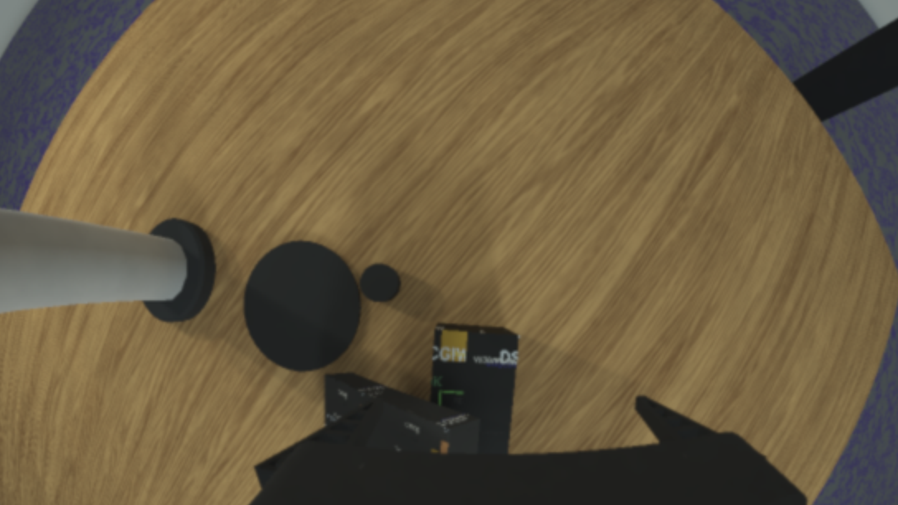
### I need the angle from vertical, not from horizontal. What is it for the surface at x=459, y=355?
~90°

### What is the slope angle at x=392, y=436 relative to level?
~43°

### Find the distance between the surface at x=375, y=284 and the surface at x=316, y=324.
~6 centimeters

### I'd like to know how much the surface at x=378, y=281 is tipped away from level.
~0°

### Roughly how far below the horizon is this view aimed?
~83°

